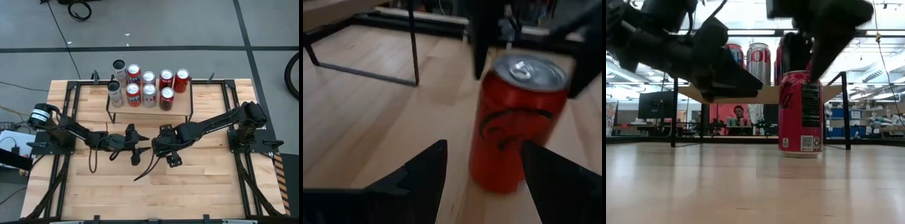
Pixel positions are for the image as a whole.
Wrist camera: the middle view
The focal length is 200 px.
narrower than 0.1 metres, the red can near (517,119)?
yes
